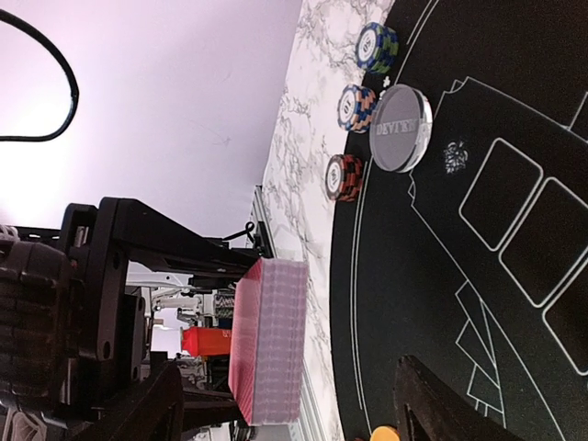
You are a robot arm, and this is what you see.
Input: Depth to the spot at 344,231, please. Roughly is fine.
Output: Maybe 0.28 metres.
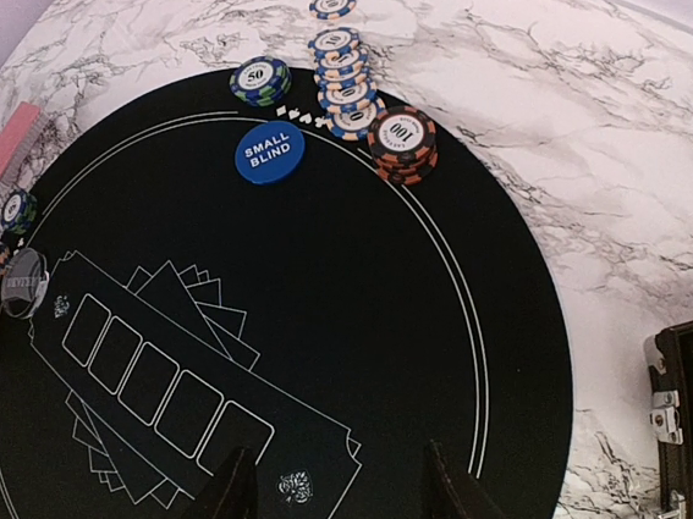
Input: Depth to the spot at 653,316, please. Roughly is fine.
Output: Maybe 0.19 metres.
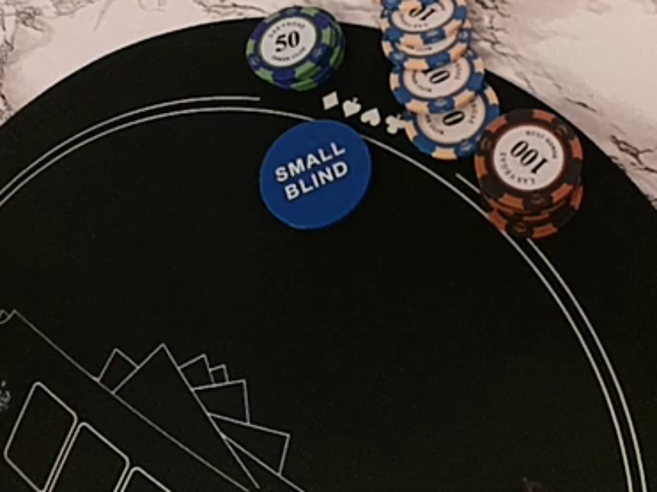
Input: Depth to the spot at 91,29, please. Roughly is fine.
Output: Maybe 0.34 metres.
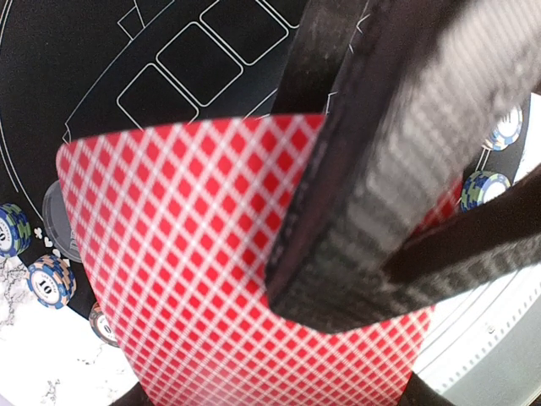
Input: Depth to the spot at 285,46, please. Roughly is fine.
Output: Maybe 0.15 metres.
